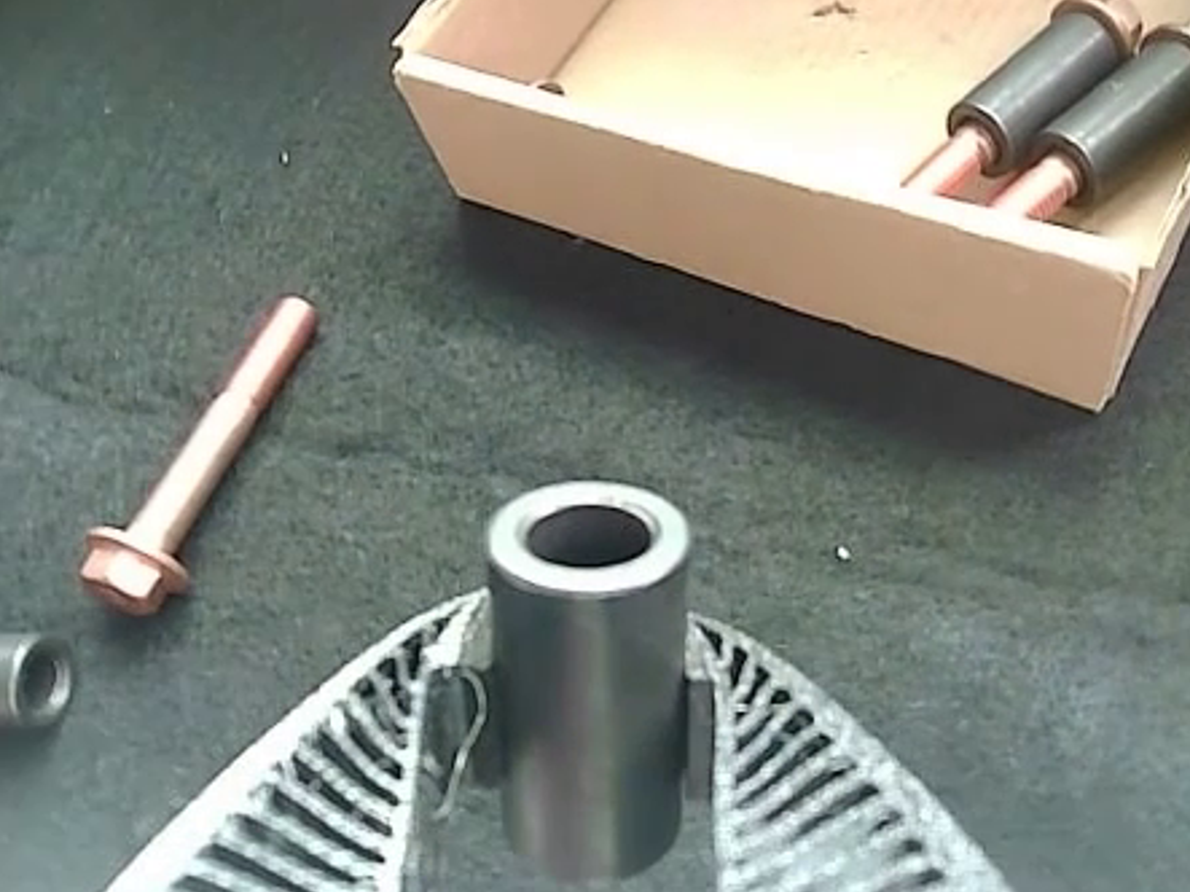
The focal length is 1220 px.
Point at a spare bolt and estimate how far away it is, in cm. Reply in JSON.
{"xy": [202, 452], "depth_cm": 25.5}
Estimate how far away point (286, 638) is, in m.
0.239
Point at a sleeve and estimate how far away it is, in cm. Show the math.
Location: (592, 724)
Edges: (585, 880), (589, 482)
Size in the image = √((589 - 585)² + (880 - 482)²) = 398 px
Real size ≈ 4.0 cm
Distance from the camera = focal length × real size / size in the image = 1220 × 4.0 / 398 = 12.3 cm
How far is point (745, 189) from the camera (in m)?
0.237
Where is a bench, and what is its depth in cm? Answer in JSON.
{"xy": [33, 90], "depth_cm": 35.5}
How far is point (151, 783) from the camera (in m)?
0.228
